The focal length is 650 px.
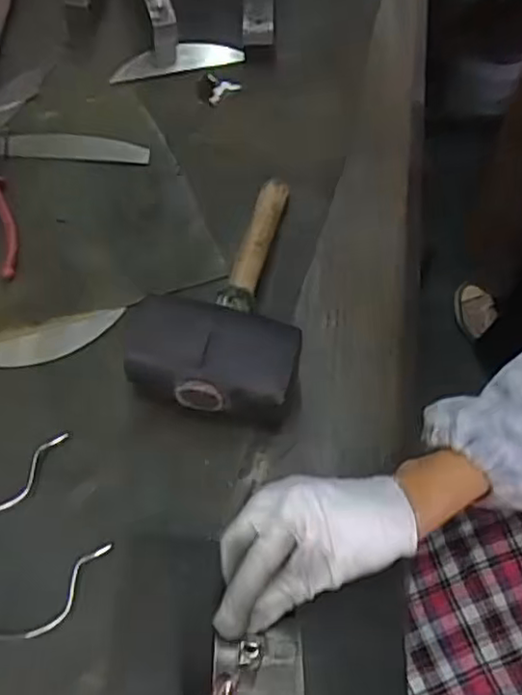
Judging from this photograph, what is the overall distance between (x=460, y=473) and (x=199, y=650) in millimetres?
195

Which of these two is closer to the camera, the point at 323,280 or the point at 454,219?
the point at 323,280

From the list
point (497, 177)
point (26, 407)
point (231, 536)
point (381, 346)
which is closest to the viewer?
point (231, 536)

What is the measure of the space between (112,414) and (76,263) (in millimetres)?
147

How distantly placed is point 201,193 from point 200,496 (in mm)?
274

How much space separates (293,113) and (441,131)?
40.57 inches

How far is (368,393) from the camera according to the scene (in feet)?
1.653

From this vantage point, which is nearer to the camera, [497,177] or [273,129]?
[273,129]

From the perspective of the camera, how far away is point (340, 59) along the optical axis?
701mm

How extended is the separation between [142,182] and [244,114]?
0.426ft

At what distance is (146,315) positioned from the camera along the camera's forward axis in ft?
1.427

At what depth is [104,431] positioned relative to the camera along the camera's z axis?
46.8 centimetres

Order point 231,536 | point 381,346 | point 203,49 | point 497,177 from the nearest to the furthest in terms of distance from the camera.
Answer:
point 231,536 → point 381,346 → point 203,49 → point 497,177

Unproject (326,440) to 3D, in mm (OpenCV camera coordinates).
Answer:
(49, 70, 479)

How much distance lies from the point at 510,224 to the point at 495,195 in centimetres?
7.7

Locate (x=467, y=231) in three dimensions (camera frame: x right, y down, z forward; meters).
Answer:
(0.417, -0.231, 1.339)

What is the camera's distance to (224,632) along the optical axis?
1.197 feet

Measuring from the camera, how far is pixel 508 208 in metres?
1.320

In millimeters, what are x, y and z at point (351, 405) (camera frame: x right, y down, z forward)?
(69, 45, 496)

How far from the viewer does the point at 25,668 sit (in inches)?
15.22

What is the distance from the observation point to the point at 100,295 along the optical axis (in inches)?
21.14

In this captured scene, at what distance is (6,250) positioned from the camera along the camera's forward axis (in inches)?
21.16
